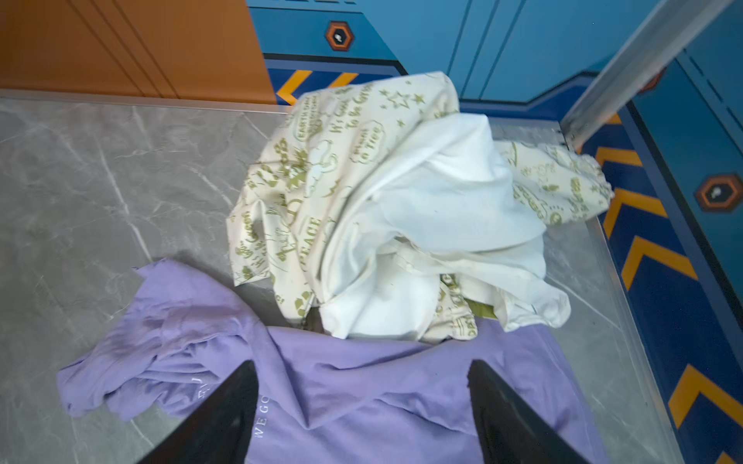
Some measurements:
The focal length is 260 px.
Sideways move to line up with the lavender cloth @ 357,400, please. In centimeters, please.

left: 0.3 cm

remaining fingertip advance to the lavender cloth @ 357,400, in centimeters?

8.8 cm

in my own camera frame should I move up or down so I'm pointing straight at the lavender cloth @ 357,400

down

